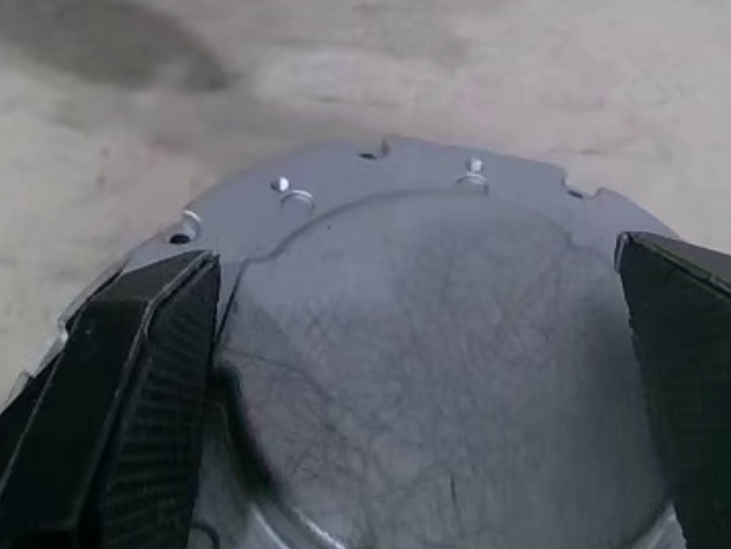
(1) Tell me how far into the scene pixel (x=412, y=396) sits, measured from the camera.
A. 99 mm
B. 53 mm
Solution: A.
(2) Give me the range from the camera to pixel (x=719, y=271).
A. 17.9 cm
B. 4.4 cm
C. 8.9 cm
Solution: C.
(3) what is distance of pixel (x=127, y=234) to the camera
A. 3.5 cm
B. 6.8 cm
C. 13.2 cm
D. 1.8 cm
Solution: C.
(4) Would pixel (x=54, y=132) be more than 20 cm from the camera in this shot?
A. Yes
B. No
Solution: B.
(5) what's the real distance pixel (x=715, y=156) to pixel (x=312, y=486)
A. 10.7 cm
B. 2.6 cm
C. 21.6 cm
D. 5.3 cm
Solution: A.
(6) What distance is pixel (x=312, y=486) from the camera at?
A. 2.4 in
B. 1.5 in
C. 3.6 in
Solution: C.
